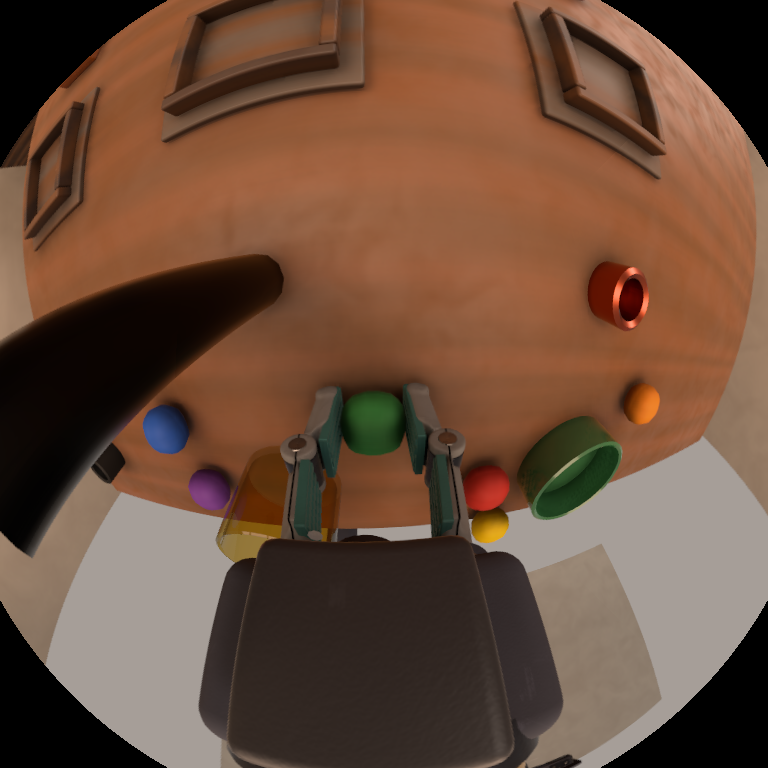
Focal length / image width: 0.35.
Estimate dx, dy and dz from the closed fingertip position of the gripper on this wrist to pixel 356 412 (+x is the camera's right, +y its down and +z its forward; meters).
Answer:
(-0.007, -0.005, -0.013)

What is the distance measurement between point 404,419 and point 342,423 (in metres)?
0.03

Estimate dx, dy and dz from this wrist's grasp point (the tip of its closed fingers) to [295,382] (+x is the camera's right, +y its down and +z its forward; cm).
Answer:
(-4.3, -1.9, 0.5)

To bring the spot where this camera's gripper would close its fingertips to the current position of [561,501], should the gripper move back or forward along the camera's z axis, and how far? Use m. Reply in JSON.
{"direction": "forward", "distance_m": 0.054}

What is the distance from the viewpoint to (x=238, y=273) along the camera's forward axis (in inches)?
2.88

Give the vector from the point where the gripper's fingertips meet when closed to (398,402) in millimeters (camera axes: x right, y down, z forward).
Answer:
(13, -9, -3)

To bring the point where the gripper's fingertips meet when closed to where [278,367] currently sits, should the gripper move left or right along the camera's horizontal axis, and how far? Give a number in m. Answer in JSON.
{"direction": "left", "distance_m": 0.051}

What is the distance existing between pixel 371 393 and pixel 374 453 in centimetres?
3.0

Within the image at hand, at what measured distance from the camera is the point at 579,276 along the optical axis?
11.4 cm

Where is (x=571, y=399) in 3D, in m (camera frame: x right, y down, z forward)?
(0.132, 0.011, 0.155)

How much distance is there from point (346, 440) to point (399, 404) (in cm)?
3.2

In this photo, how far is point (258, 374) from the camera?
137 millimetres

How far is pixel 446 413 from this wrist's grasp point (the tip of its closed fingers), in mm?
47

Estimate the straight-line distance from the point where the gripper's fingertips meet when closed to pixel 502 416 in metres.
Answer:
0.09

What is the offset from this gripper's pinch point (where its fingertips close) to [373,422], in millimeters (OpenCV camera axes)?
(1, 0, -15)

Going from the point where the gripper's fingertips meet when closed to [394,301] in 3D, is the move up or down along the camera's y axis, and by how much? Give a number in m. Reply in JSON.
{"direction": "up", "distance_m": 0.057}

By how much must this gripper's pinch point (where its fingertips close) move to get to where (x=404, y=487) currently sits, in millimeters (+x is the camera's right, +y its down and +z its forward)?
(21, 59, 52)

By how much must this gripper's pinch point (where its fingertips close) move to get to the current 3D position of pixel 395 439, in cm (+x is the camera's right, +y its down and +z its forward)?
(1.1, 0.9, -0.9)

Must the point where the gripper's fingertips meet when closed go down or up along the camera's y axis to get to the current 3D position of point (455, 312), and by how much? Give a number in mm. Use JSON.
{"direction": "up", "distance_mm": 53}

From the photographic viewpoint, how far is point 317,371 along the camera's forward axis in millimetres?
138
